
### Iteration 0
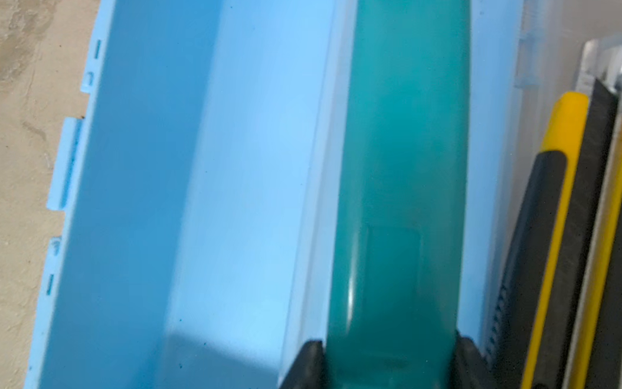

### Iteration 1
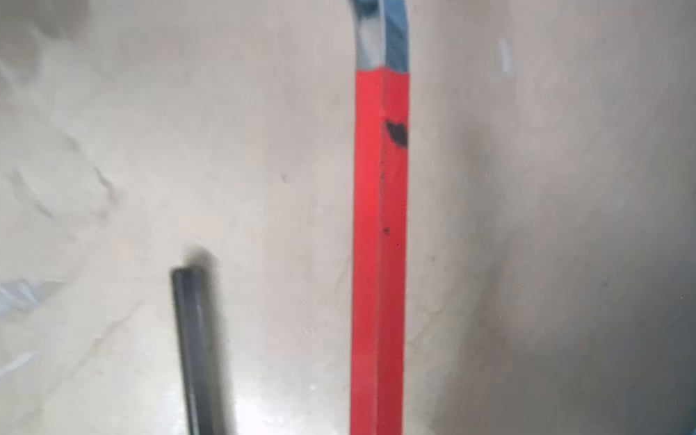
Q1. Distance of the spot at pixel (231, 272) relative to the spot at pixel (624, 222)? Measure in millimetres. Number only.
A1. 106

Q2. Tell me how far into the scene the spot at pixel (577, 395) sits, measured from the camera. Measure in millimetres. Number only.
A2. 116

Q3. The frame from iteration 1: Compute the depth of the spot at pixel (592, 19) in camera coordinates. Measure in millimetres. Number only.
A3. 122

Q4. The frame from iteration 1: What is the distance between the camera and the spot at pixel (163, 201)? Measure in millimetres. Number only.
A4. 141

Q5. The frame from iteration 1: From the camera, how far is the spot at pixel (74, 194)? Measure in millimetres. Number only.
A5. 147

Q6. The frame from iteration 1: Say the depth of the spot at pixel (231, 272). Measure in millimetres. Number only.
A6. 136

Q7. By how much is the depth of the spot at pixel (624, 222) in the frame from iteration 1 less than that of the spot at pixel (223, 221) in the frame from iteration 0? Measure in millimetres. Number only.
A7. 108

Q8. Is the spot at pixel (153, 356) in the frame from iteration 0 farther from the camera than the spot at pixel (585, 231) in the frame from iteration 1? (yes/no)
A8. yes

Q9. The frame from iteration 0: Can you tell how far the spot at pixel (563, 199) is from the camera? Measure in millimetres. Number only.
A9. 104

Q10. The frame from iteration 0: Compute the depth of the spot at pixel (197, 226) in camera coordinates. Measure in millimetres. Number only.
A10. 229

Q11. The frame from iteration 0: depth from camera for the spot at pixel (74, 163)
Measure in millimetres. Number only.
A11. 165

